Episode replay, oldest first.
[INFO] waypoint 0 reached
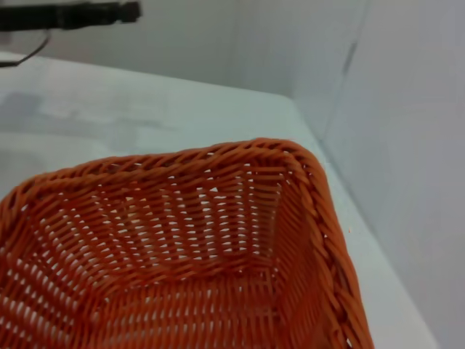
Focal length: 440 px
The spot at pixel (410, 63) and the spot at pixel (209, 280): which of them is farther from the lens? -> the spot at pixel (410, 63)
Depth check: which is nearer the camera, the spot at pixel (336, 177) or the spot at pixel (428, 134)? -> the spot at pixel (428, 134)
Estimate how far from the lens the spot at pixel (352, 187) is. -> 22.5 inches
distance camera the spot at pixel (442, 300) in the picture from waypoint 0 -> 15.4 inches
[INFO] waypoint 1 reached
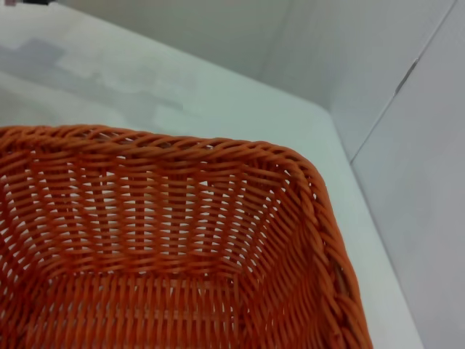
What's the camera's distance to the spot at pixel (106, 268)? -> 13.7 inches
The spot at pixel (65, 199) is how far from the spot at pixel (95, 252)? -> 2.1 inches
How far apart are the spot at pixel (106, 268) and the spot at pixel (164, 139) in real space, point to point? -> 4.9 inches
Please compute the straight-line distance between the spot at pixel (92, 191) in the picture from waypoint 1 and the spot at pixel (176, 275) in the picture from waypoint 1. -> 4.1 inches
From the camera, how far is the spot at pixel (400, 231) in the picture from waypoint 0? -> 18.2 inches
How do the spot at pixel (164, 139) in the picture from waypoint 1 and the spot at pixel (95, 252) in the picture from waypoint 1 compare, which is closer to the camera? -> the spot at pixel (164, 139) in the picture from waypoint 1
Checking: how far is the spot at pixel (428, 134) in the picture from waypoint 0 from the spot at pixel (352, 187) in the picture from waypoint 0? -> 6.3 inches
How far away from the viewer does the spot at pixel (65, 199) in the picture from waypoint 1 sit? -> 12.2 inches
